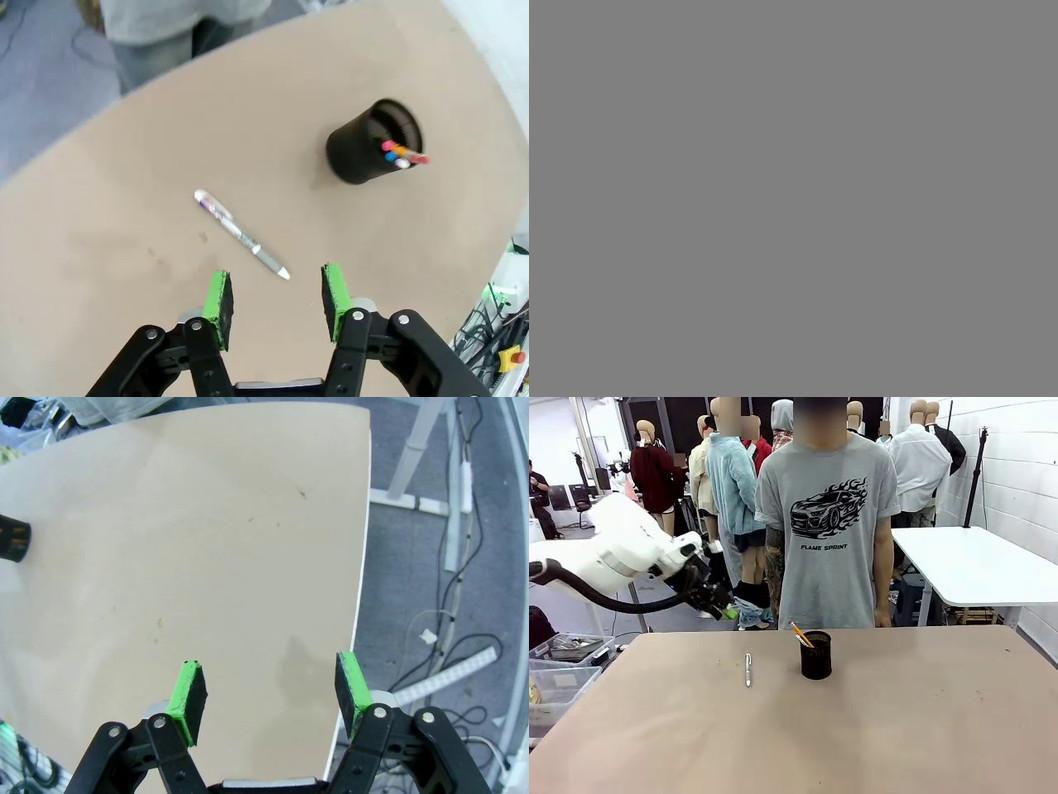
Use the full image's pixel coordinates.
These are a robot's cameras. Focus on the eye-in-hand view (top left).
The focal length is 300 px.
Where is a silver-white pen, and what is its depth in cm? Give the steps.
Location: (241, 234)
Edge pixels: (195, 190), (290, 278)
Size in the image = sqrt((290 - 195)^2 + (278 - 190)^2) = 129 px
Actual size: about 14.4 cm
Depth = focal length * actual size / size in the image = 300 * 14.4 / 129 = 33.5 cm
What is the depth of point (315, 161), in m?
0.370
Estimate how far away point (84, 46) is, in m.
1.104
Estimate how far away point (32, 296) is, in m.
0.252
